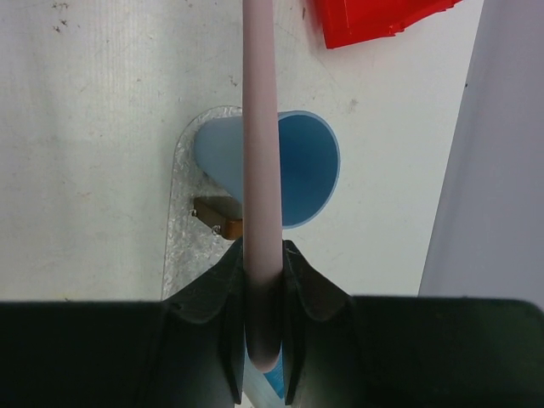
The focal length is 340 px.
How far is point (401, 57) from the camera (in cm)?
45.9
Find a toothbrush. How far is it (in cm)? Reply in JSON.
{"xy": [263, 246], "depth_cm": 10.6}
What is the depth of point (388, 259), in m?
0.571
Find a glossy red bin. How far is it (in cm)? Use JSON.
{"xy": [395, 14], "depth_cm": 36.5}
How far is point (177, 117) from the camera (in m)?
0.316
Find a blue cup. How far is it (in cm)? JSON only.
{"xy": [308, 144], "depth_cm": 27.7}
